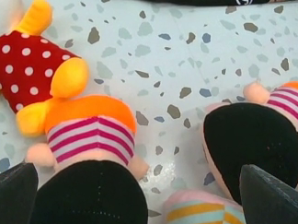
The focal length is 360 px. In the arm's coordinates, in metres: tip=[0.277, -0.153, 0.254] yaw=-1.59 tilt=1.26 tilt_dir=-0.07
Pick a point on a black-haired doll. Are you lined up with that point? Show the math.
Black-haired doll: at (87, 194)
Spot straight below the gripper: (115, 220)
Error right in the picture ≈ -0.022 m
Error up in the picture ≈ 0.020 m
Picture right, in the arm's axes = (cos(yaw), sin(yaw)) = (cos(-1.59), sin(-1.59)) = (-0.019, -1.000)
Picture up, in the arm's axes = (-sin(yaw), cos(yaw)) = (1.000, -0.019)
Move = error right × picture right + error up × picture up = -0.022 × (-0.019, -1.000) + 0.020 × (1.000, -0.019) = (0.020, 0.022) m
New position = tip + move = (0.277, -0.153) + (0.020, 0.022) = (0.297, -0.131) m
Length of the move = √(0.020² + 0.022²) = 0.030 m
Lined up (within 0.02 m)? 0.030 ≥ 0.02, so no
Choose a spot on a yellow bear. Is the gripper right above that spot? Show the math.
Yellow bear: at (14, 56)
Spot straight below the gripper: (115, 220)
Error right in the picture ≈ -0.104 m
Error up in the picture ≈ 0.158 m
Picture right, in the arm's axes = (cos(yaw), sin(yaw)) = (cos(-1.59), sin(-1.59)) = (-0.019, -1.000)
Picture up, in the arm's axes = (-sin(yaw), cos(yaw)) = (1.000, -0.019)
Move = error right × picture right + error up × picture up = -0.104 × (-0.019, -1.000) + 0.158 × (1.000, -0.019) = (0.160, 0.101) m
New position = tip + move = (0.277, -0.153) + (0.160, 0.101) = (0.437, -0.052) m
Length of the move = √(0.160² + 0.101²) = 0.189 m
Lined up (within 0.02 m)? 0.189 ≥ 0.02, so no
